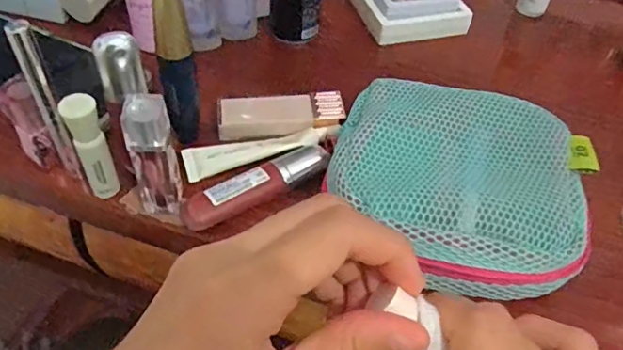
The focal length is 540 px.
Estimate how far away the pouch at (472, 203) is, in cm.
33.0
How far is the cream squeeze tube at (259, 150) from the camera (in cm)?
37.4
